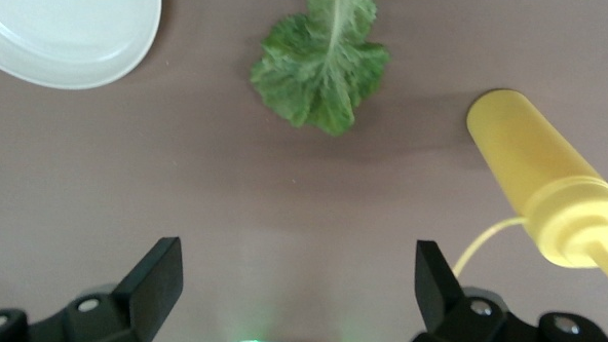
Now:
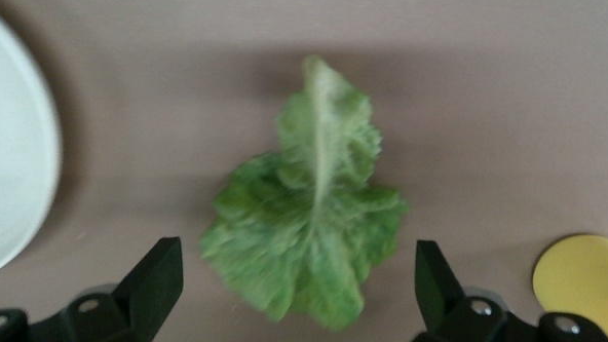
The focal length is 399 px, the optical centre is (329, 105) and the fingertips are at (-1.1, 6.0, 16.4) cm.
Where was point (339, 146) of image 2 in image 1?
[349, 11]
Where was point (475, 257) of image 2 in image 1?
[430, 98]
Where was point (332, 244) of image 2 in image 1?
[337, 78]
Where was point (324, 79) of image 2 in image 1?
out of view
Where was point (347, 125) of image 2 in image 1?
out of view
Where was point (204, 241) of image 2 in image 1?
[253, 70]
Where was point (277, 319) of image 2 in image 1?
[297, 126]
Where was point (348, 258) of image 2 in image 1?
[347, 90]
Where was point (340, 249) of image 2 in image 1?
[342, 83]
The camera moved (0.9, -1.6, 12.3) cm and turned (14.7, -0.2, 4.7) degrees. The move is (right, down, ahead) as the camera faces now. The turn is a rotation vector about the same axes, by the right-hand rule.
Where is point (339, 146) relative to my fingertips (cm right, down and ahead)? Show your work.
Match in image 1: (349, 11)
Lens distortion: small
With the camera's turn undone = (349, 11) rotated by (-14.7, 0.2, -4.7) degrees = (346, 114)
Parallax in y = 114 - 146 = -32 px
Pixels from centre = 114 - 105 = 9 px
Depth = (focal length · move down - pixels from centre · move ahead) / parallax = (399 · (-1.6) - 9 · 12.3) / (-32) = (-638.4 - 110.7) / (-32) = -749.1 / (-32) = 23.4 cm
Right of the camera = (x - centre x) · depth / focal length = (339 - 329) · 23.4 / 399 = 0.6 cm
Down from the camera = (y - centre y) · depth / focal length = (146 - 105) · 23.4 / 399 = 2.4 cm
From the fingertips = (right, down, depth) - fingertips = (0.6, 2.4, 23.4) - (-1.1, 6.0, 16.4) = (1.7, -3.6, 7.0) cm
If I closed now, would that point be between the fingertips? no
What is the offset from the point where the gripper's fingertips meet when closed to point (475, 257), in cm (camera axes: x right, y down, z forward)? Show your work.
Match in image 1: (430, 98)
Lens distortion: small
With the camera's turn undone = (430, 98) rotated by (-14.7, 0.2, -4.7) degrees = (438, 193)
Parallax in y = 193 - 257 = -64 px
Pixels from centre = 193 - 105 = 88 px
Depth = (focal length · move down - pixels from centre · move ahead) / parallax = (399 · (-1.6) - 88 · 12.3) / (-64) = (-638.4 - 1082.4) / (-64) = -1720.8 / (-64) = 26.9 cm
Right of the camera = (x - centre x) · depth / focal length = (475 - 329) · 26.9 / 399 = 9.8 cm
Down from the camera = (y - centre y) · depth / focal length = (257 - 105) · 26.9 / 399 = 10.2 cm
From the fingertips = (right, down, depth) - fingertips = (9.8, 10.2, 26.9) - (-1.1, 6.0, 16.4) = (10.9, 4.2, 10.5) cm
If I closed now, would that point be between the fingertips? no
